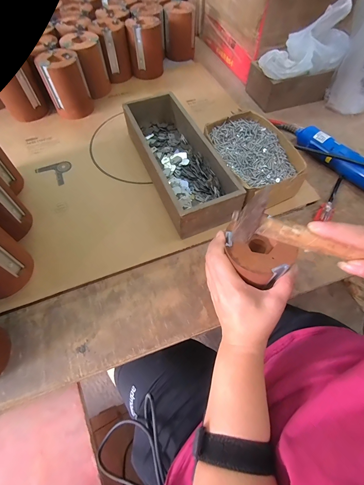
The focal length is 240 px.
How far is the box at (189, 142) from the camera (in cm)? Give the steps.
Endpoints: (154, 96), (218, 226)
Physical size: about 25.0 cm
Size in the image = sqrt((218 - 154)^2 + (226 - 96)^2) = 145 px
Depth = focal length * physical size / size in the image = 240 * 25.0 / 145 = 41.4 cm
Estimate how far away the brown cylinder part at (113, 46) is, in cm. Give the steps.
Endpoints: (100, 19), (126, 81)
Physical size: about 15.7 cm
Size in the image = sqrt((126 - 100)^2 + (81 - 19)^2) = 67 px
Depth = focal length * physical size / size in the image = 240 * 15.7 / 67 = 56.2 cm
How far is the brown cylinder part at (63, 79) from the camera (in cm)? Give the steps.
Endpoints: (51, 50), (81, 118)
Physical size: about 15.4 cm
Size in the image = sqrt((81 - 51)^2 + (118 - 50)^2) = 74 px
Depth = focal length * physical size / size in the image = 240 * 15.4 / 74 = 49.9 cm
